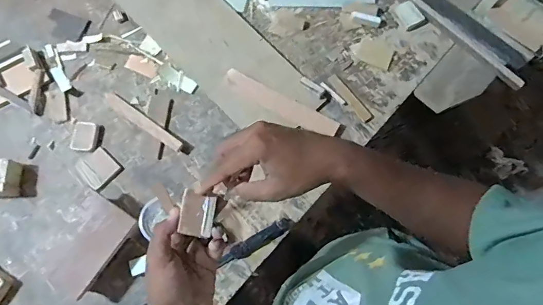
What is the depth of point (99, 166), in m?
0.705
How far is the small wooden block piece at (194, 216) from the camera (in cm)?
42.2
